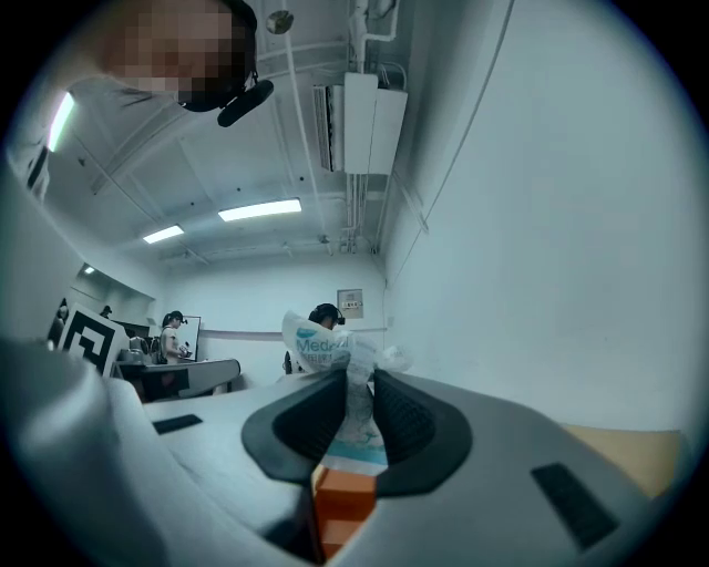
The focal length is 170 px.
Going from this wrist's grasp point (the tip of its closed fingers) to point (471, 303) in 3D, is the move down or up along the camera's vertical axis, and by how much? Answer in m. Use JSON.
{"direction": "down", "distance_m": 0.050}

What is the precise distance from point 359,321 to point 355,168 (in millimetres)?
2307

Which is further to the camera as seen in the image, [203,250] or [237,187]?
[203,250]

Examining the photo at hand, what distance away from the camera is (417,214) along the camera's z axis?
144.4 cm

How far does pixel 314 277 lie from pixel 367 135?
246.0 cm

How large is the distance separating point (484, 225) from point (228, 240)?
160.02 inches

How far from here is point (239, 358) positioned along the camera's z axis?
2658mm

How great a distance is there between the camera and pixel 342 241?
3.113 metres

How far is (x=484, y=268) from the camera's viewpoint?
2.460 ft

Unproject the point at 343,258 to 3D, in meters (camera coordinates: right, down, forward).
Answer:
(-0.273, -0.561, 3.319)

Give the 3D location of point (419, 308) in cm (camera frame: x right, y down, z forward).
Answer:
(63.0, 22.5, 164.2)

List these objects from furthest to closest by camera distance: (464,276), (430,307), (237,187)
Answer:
(237,187), (430,307), (464,276)

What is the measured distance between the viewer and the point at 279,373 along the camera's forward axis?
104.53 inches

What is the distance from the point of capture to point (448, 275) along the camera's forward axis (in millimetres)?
1107

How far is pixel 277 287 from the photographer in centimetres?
306.9

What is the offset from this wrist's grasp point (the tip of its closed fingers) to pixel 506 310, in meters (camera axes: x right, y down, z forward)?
(0.686, 0.057, 0.502)

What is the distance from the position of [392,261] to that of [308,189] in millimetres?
1746

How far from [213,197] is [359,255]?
289.7 cm

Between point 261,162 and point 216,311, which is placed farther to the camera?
point 216,311

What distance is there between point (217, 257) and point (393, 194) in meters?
3.927

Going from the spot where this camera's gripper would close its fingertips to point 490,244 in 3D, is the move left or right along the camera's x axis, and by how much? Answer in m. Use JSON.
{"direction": "right", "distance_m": 0.669}

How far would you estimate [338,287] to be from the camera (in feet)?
10.209

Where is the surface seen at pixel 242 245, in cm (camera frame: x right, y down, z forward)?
(-231.1, -82.6, 291.0)

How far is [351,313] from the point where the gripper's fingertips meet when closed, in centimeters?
288.2

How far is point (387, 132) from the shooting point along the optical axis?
3.992 feet

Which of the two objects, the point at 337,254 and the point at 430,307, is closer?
the point at 430,307

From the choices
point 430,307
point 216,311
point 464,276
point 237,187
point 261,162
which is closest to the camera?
point 464,276
